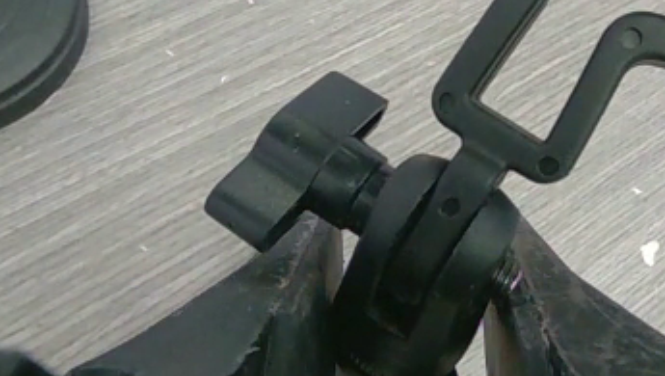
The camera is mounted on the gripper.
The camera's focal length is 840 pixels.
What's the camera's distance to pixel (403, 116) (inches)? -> 13.4 inches
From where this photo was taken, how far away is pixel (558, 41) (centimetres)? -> 36.7 centimetres
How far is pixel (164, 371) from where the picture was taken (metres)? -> 0.077 metres
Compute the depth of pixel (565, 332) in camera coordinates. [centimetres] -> 8.7 centimetres
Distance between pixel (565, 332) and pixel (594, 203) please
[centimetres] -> 25.7 centimetres
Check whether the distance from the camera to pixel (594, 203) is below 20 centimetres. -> No
